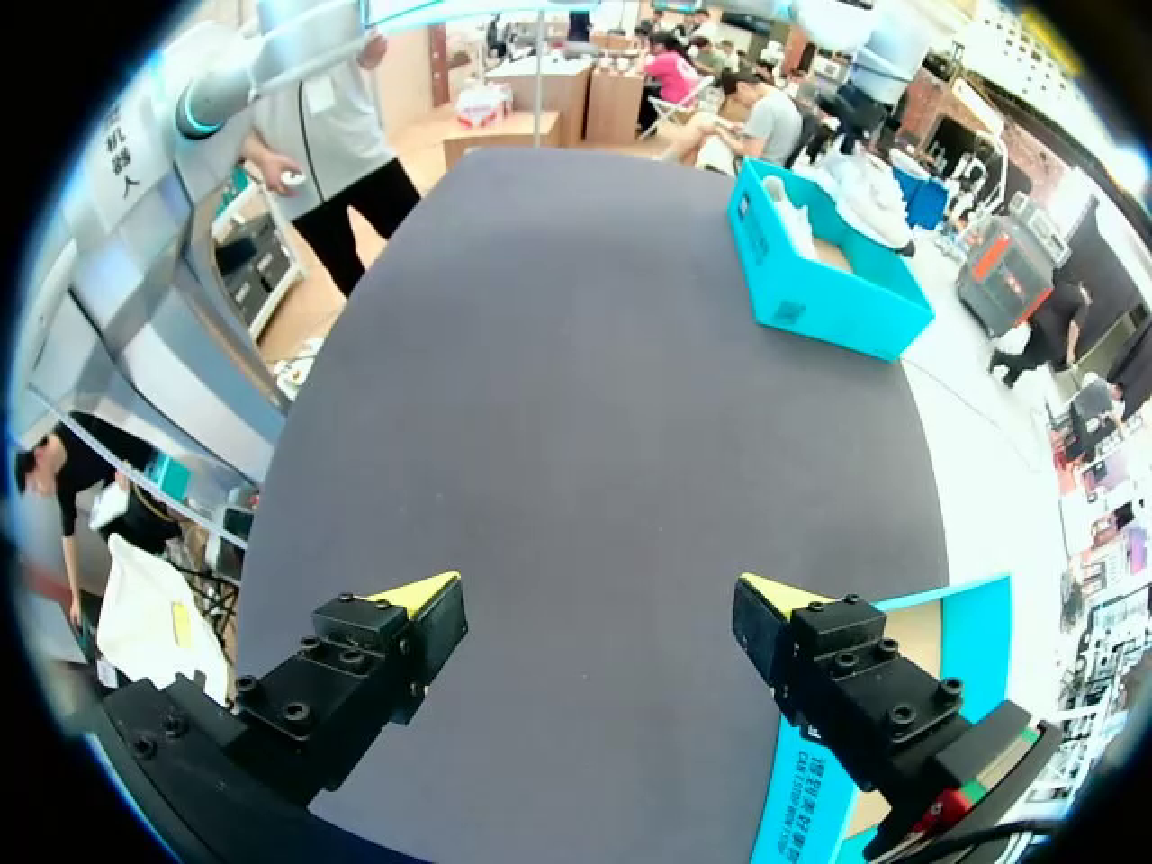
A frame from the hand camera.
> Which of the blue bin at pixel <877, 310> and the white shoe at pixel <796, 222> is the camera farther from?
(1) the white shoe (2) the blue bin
(1)
